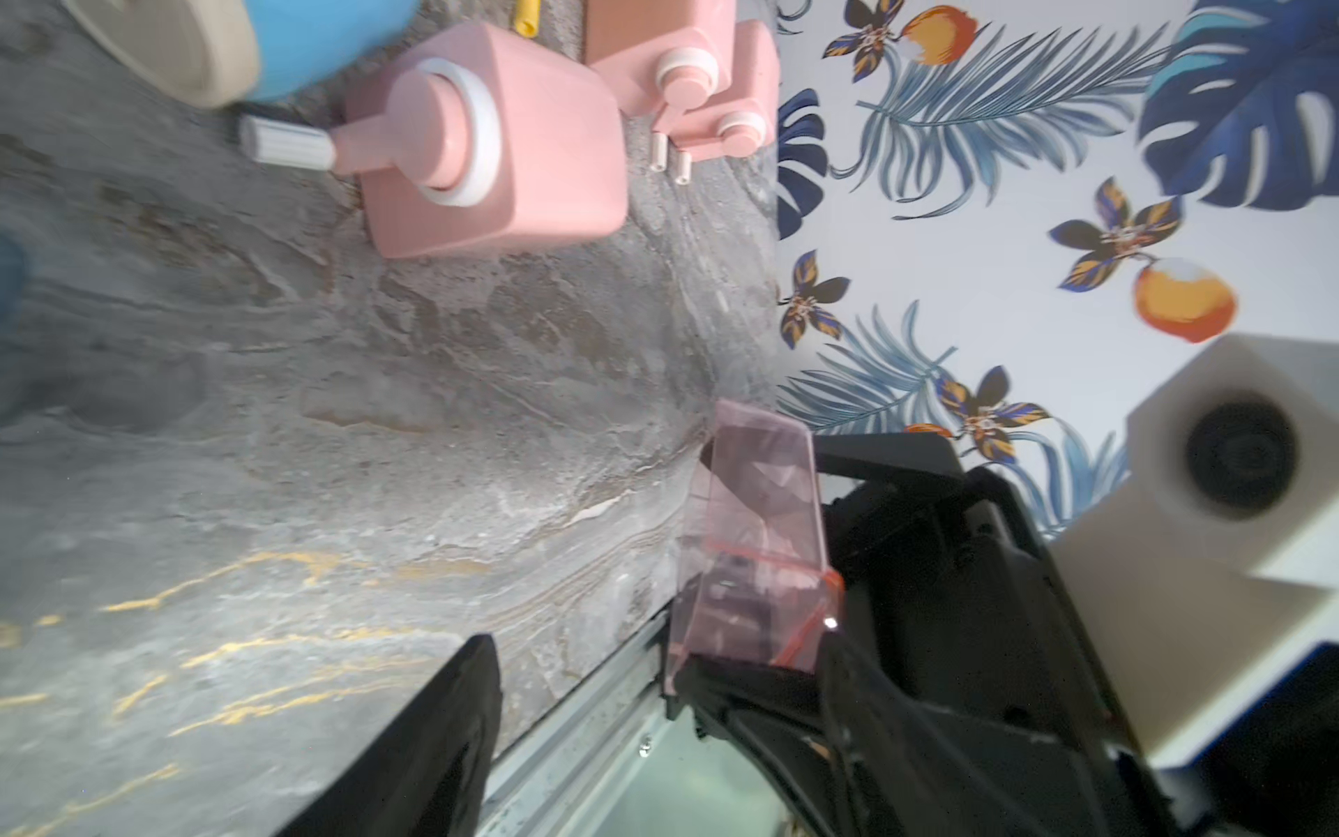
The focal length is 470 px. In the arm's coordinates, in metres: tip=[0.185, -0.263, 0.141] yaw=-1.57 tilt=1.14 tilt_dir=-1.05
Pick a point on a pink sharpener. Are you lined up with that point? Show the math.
Pink sharpener: pixel (492, 137)
Spot straight below the gripper: (315, 557)
Offset right in the picture: about 0.007 m
Offset up in the picture: about 0.117 m
Picture right, in the arm's axes = (cos(yaw), sin(yaw)) = (cos(-1.57), sin(-1.57)) = (0.001, -1.000)
Picture up, in the arm's axes = (-sin(yaw), cos(yaw)) = (1.000, 0.001)
Move = offset right * picture right + offset up * picture up = 0.007 * (0.001, -1.000) + 0.117 * (1.000, 0.001) = (0.117, -0.007) m
Target = tip + move = (0.185, -0.263) + (0.117, -0.007) = (0.302, -0.270) m
Distance to move = sqrt(0.117^2 + (-0.007)^2) = 0.117 m
Lined up (within 0.02 m)? 0.117 >= 0.02, so no
